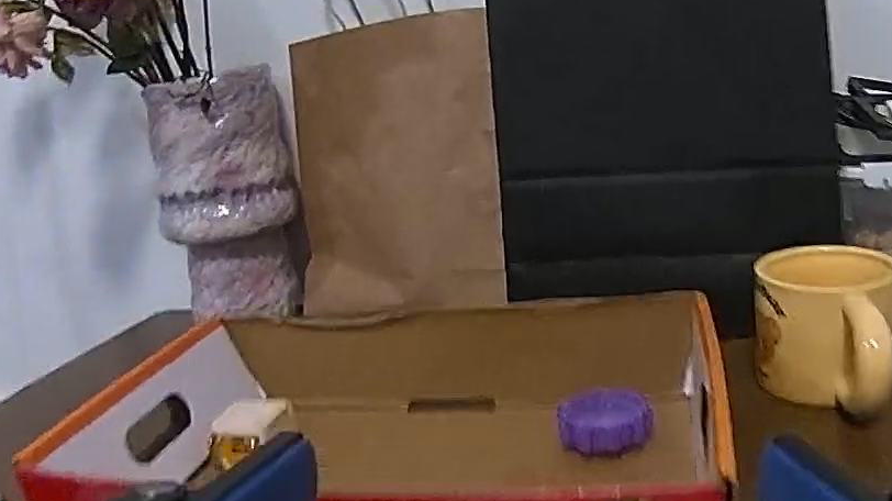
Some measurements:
### To narrow the gap between the yellow mug and the purple round disc by nudging only the purple round disc, which side of the purple round disc do you touch, right or left, in the camera's view?
Left.

### Pick the item nearer the photo's right edge: the yellow mug or the purple round disc?
The yellow mug.

### Cutting away the image from the top down, is the purple round disc gone before the yellow mug?
No.

### Trimming the image upward from its lower edge, which of the yellow mug or the purple round disc is the last to be trimmed off?
The yellow mug.

